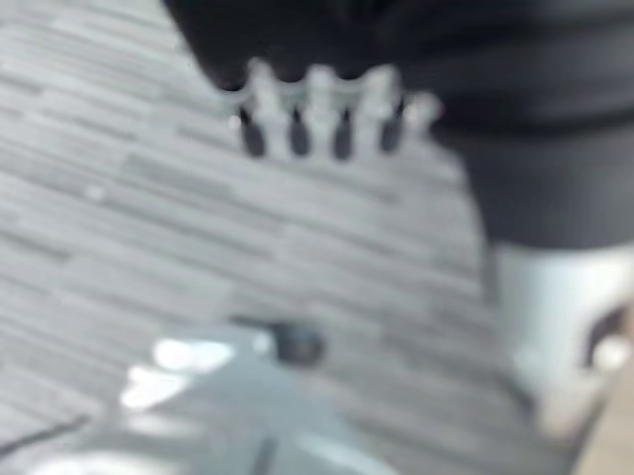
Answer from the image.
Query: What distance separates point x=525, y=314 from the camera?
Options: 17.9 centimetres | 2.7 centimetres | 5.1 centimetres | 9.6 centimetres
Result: 17.9 centimetres
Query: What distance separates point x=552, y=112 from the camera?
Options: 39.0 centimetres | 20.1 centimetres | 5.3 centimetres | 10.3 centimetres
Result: 10.3 centimetres
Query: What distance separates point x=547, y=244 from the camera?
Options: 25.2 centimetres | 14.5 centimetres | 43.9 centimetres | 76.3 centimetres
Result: 14.5 centimetres
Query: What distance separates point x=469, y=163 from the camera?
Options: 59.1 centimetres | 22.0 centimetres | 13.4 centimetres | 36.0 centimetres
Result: 13.4 centimetres
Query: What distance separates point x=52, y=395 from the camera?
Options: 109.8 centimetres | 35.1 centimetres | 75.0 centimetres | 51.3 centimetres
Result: 51.3 centimetres
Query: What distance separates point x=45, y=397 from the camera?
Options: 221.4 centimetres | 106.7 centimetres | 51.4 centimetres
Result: 51.4 centimetres
